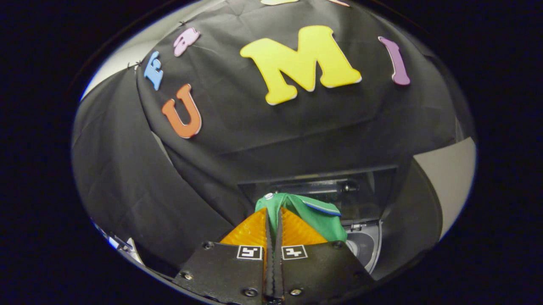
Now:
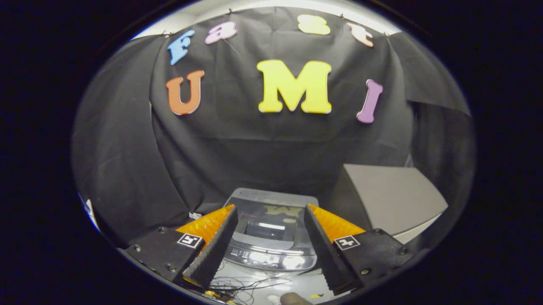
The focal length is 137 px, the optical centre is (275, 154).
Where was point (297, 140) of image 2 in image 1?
[335, 127]
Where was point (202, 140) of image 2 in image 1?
[222, 157]
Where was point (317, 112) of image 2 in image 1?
[345, 84]
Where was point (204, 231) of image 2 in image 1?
on the gripper
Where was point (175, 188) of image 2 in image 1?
[214, 212]
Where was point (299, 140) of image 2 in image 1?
[338, 127]
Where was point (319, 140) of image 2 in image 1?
[362, 120]
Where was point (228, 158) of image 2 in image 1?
[258, 171]
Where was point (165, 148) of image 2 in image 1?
[189, 176]
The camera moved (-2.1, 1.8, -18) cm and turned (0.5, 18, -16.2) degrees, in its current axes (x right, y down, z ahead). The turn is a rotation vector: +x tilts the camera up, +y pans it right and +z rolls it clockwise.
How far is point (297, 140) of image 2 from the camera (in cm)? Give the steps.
Same point in image 1: (335, 127)
Lens distortion: too large to triangulate
Estimated depth ≈ 67.9 cm
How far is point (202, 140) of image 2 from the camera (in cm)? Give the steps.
Same point in image 1: (222, 157)
Lens distortion: too large to triangulate
Estimated depth ≈ 72.7 cm
